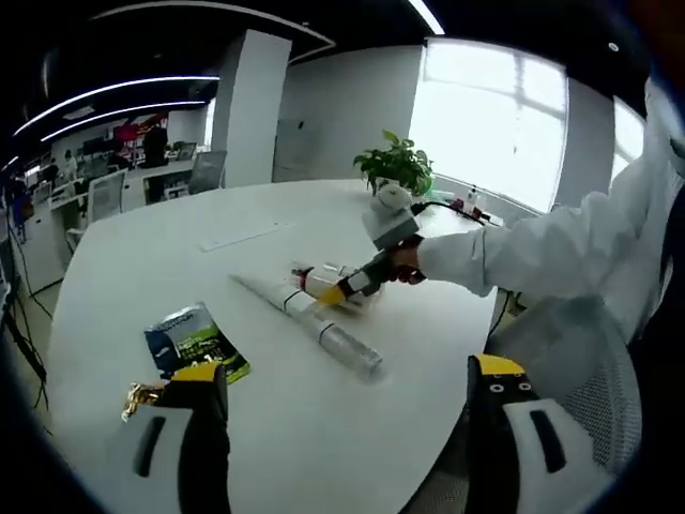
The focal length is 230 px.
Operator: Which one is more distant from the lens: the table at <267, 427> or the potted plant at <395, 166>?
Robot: That's the potted plant.
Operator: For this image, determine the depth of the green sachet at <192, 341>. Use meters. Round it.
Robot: It's 0.24 meters away.
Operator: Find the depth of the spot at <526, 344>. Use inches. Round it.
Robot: It's roughly 10 inches from the lens.
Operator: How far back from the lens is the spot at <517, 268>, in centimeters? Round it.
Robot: Its depth is about 21 centimeters.
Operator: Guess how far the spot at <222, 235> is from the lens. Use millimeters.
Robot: Maybe 529 millimeters.
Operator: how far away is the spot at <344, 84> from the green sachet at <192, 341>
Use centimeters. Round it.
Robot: ~339 centimeters
